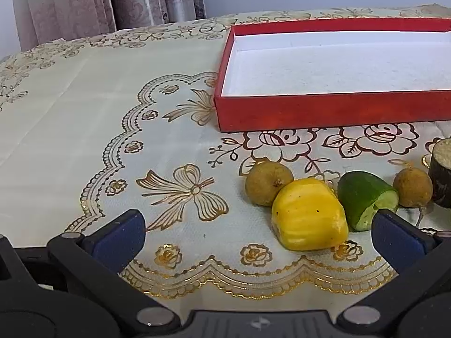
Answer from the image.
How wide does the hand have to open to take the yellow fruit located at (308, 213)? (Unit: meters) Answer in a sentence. To fit around the yellow fruit located at (308, 213), the fingers should spread 0.041 meters.
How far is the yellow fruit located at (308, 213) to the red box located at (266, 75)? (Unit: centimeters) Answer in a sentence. The distance from the yellow fruit located at (308, 213) to the red box located at (266, 75) is 21.3 centimeters.
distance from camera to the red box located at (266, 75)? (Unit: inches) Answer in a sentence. The red box located at (266, 75) appears at a camera distance of 14.8 inches.
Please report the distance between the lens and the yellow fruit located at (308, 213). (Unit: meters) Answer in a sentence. From the viewpoint of this photo, the yellow fruit located at (308, 213) is 0.192 meters away.
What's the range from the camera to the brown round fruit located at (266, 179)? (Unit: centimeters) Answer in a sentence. The brown round fruit located at (266, 179) appears at a camera distance of 21.5 centimeters.
